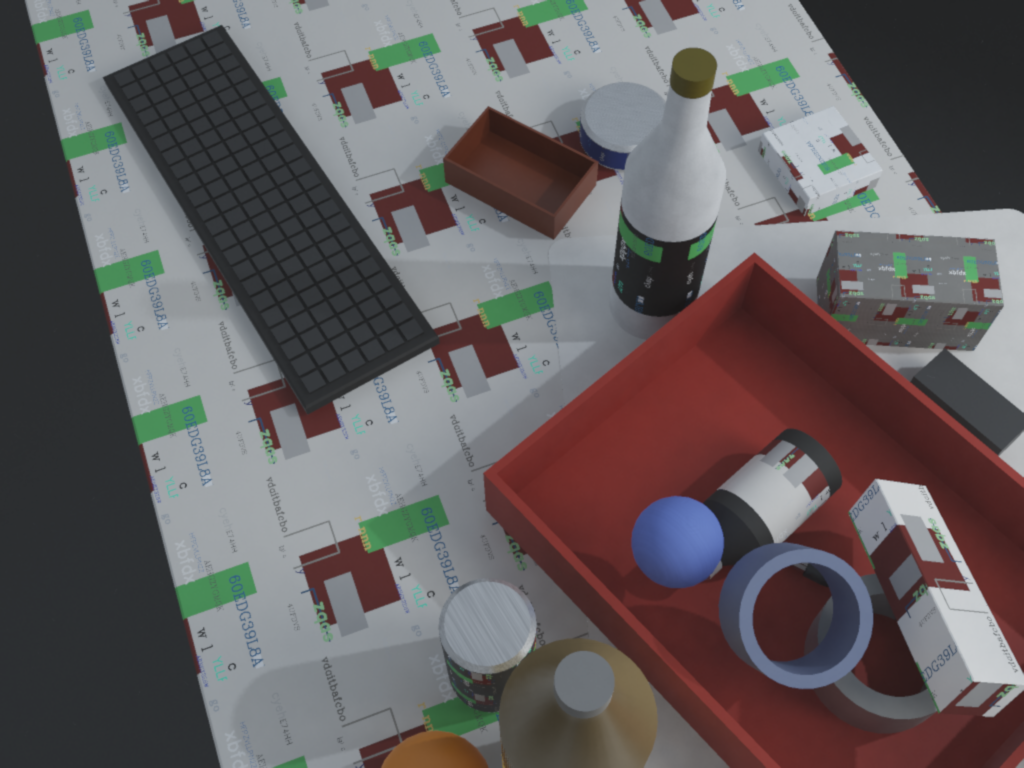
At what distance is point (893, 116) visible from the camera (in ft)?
7.409

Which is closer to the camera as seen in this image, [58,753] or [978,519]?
[978,519]

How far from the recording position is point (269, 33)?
3.983 feet

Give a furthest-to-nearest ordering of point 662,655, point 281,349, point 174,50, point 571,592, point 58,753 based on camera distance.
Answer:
point 58,753 → point 174,50 → point 281,349 → point 571,592 → point 662,655

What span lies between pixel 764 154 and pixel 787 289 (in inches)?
8.15

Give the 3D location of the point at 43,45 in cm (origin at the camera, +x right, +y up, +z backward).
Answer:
(-47.6, 34.4, -120.9)

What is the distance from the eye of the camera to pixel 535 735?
24.68 inches

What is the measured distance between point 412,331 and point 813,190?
0.387m

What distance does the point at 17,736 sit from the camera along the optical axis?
5.682 feet

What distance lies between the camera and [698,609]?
92.3 centimetres

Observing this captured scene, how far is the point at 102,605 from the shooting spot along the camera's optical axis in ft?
5.981

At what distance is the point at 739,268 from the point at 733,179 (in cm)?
16.9

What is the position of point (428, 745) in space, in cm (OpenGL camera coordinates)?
(-5.7, -24.7, -81.3)

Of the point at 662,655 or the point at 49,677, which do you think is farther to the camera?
the point at 49,677

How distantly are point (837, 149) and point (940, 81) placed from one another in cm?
135.6

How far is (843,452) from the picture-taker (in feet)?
3.229

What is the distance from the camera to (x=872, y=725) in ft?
2.827
